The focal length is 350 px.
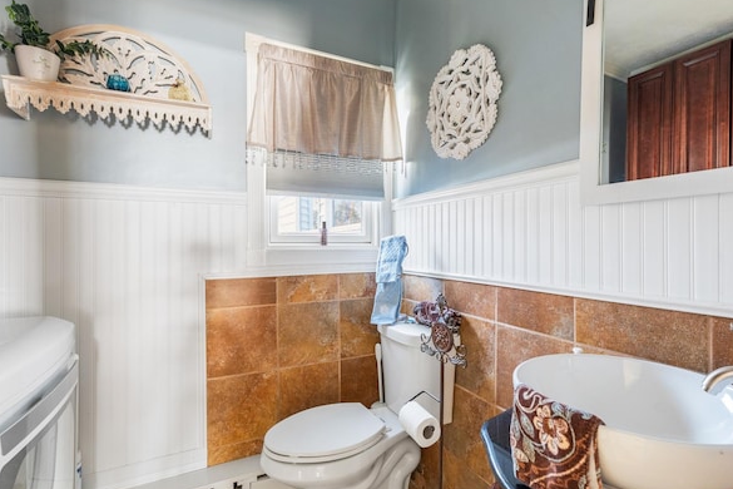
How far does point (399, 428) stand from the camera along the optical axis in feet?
4.78

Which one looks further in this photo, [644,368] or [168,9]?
[168,9]

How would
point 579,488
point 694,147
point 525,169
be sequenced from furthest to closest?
point 525,169 > point 694,147 > point 579,488

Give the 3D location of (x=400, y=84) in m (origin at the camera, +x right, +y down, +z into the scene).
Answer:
(0.18, -0.85, 1.89)

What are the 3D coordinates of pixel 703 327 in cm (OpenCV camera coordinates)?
(75, 19, 76)

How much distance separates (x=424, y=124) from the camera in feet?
5.57

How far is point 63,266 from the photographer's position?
4.43 feet

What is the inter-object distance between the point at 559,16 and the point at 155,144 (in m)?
1.54

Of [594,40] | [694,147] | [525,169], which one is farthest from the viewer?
[525,169]

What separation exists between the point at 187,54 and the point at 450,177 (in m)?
1.23

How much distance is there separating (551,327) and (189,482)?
4.97 feet

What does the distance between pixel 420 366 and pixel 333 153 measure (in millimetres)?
1090

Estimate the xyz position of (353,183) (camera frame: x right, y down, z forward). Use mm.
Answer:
(-64, -320, 1871)

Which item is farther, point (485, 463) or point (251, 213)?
point (251, 213)

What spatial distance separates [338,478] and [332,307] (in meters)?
0.75

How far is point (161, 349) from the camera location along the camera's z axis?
4.84 ft

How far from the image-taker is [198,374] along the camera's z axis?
1.52 m

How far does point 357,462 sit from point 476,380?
0.53 meters

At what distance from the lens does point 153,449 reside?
146 centimetres

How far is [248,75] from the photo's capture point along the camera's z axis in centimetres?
164

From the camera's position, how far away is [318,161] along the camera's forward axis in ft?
5.89

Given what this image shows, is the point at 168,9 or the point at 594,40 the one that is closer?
the point at 594,40

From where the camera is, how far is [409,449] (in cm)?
147
